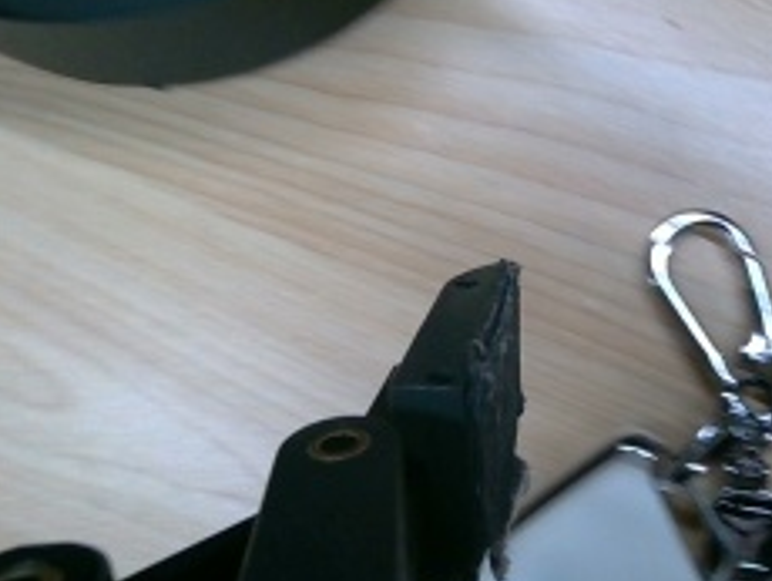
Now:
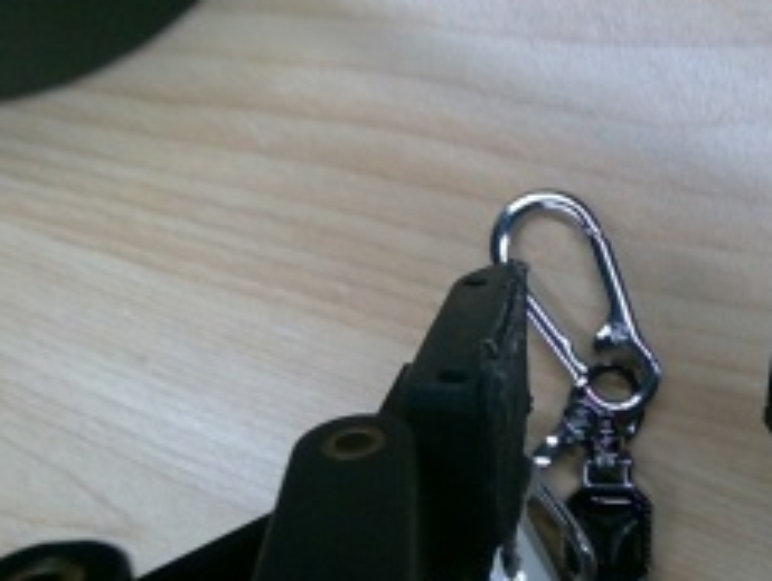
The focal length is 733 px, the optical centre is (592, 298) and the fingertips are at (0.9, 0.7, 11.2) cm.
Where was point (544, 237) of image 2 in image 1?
[699, 255]
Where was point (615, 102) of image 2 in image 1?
[768, 133]
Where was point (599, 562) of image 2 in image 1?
[736, 566]
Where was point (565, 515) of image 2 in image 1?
[712, 520]
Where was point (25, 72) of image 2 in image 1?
[211, 58]
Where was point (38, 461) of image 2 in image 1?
[192, 429]
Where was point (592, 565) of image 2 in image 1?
[730, 570]
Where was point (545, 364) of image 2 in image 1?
[693, 377]
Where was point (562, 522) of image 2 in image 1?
[709, 526]
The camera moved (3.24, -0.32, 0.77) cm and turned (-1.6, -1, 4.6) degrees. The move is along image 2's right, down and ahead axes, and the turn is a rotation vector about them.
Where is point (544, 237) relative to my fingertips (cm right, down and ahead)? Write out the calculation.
Same point in image 1: (699, 255)
Lens distortion: small
Corrected for the turn = (699, 255) rotated by (1.6, 1, -4.6) degrees = (708, 225)
Disparity in x = 708 - 544 = 164 px
Pixels from centre = 708 - 592 = 116 px
Depth = (focal length * move right - pixels from centre * move ahead) / disparity = (733 * 3.24 - 116 * 0.77) / 164 = (2374.92 - 89.32) / 164 = 2285.6 / 164 = 13.9 cm
Right of the camera = (x - centre x) * depth / focal length = (544 - 592) * 13.9 / 733 = -0.9 cm
Down from the camera = (y - centre y) * depth / focal length = (237 - 298) * 13.9 / 733 = -1.2 cm
Offset = (right, down, depth) - fingertips = (-0.9, -1.2, 13.9) - (0.9, 0.7, 11.2) = (-1.8, -1.9, 2.7) cm
Would closing now pinch that exact spot? no
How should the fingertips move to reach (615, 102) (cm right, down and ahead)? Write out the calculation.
Same point in image 1: (768, 133)
Lens distortion: small
Corrected for the turn = (768, 133) rotated by (1.6, 1, -4.6) degrees = (768, 96)
Disparity in x = 768 - 615 = 153 px
Pixels from centre = 768 - 592 = 176 px
Depth = (focal length * move right - pixels from centre * move ahead) / disparity = (733 * 3.24 - 176 * 0.77) / 153 = (2374.92 - 135.52) / 153 = 2239.4 / 153 = 14.6 cm
Right of the camera = (x - centre x) * depth / focal length = (615 - 592) * 14.6 / 733 = 0.5 cm
Down from the camera = (y - centre y) * depth / focal length = (102 - 298) * 14.6 / 733 = -3.9 cm
Offset = (right, down, depth) - fingertips = (0.5, -3.9, 14.6) - (0.9, 0.7, 11.2) = (-0.4, -4.6, 3.4) cm
Would closing now pinch that exact spot? no
